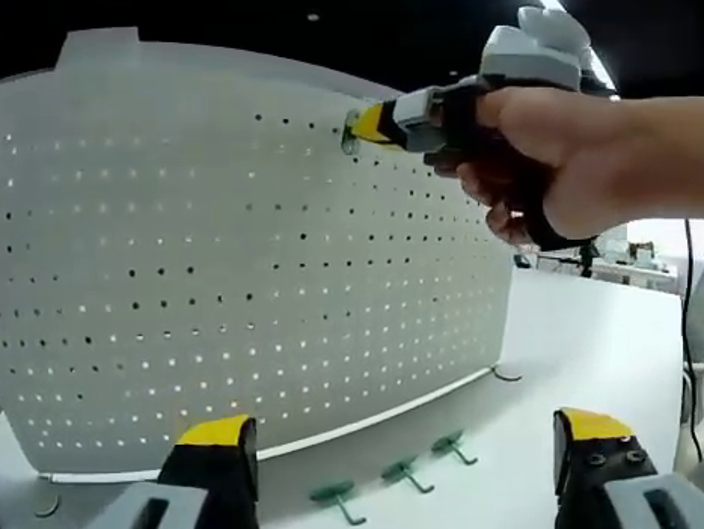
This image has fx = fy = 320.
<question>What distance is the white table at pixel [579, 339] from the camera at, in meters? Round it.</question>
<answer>0.62</answer>
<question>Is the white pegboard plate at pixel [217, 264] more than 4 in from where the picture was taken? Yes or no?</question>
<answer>yes</answer>
